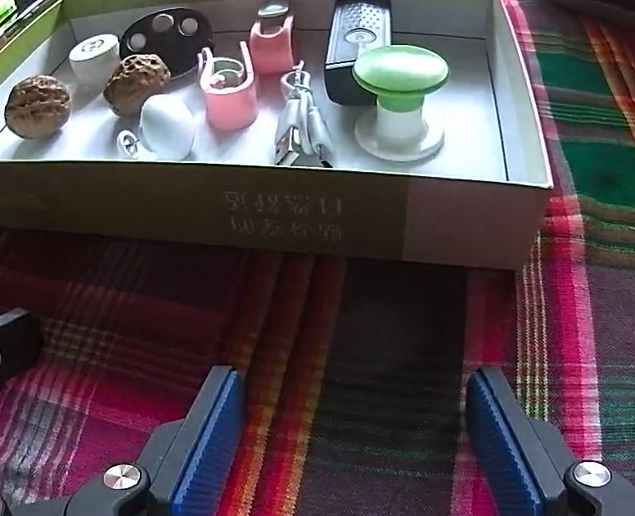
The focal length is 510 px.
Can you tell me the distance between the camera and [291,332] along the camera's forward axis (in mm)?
140

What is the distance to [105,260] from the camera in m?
0.163

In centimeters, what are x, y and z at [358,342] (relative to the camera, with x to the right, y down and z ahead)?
(1.1, 2.3, 13.7)

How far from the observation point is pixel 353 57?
183 mm

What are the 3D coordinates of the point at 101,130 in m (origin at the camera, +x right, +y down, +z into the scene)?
(-0.097, -0.056, 0.206)

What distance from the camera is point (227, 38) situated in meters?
0.243

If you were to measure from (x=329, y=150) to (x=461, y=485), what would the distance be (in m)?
0.119

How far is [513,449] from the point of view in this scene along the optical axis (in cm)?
8.3

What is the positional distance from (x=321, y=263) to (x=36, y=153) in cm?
14.6

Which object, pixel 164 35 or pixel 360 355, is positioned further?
pixel 164 35

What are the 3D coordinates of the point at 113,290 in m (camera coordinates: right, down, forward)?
(-0.067, 0.011, 0.154)

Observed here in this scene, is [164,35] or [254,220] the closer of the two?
[254,220]

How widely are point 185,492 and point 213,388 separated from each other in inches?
1.29

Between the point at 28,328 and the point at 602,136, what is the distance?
225 mm

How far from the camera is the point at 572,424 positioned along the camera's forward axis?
115 millimetres

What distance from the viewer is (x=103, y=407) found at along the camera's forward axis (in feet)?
0.424

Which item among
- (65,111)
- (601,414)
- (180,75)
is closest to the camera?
(601,414)

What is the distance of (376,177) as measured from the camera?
0.124 metres

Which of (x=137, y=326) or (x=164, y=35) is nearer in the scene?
(x=137, y=326)

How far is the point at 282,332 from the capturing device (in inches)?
5.53

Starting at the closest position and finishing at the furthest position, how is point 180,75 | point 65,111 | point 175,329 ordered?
1. point 175,329
2. point 65,111
3. point 180,75

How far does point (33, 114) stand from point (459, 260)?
0.184m

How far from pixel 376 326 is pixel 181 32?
172 millimetres
